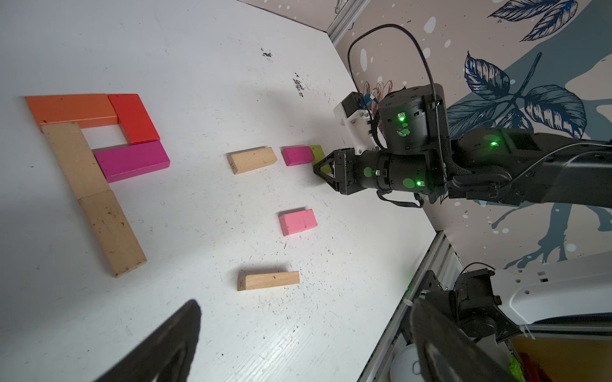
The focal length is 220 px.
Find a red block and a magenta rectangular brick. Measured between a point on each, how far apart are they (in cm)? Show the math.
Red block: at (139, 130), depth ~ 24.6 cm
Magenta rectangular brick: at (126, 162), depth ~ 22.7 cm
Difference in the image plane ~ 3.6 cm
Depth difference = 24.6 - 22.7 = 1.9 cm
Total distance = sqrt(difference in the image plane**2 + depth difference**2) = sqrt(3.6**2 + 1.9**2) = 4.1 cm
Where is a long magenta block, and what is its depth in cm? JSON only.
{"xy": [296, 155], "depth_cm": 38.8}
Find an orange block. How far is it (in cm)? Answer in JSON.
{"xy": [86, 109], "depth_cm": 22.3}
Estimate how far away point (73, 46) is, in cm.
25.2
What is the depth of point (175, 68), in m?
0.323
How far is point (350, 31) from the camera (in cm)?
73.9
